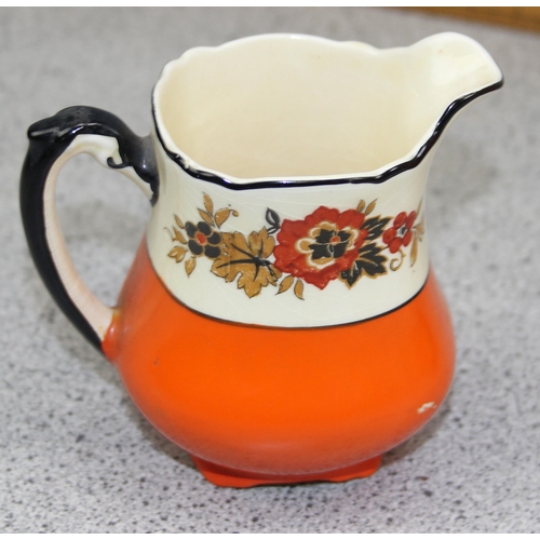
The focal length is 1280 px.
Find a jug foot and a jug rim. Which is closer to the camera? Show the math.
Jug foot: at (262, 480), depth ≈ 39.0 cm
Jug rim: at (323, 178), depth ≈ 32.3 cm
Comparison: 32.3 < 39.0
Closer: jug rim
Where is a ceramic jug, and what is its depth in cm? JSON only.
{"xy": [273, 251], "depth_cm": 33.5}
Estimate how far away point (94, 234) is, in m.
0.508
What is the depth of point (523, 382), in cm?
43.6
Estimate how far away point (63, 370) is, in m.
0.441
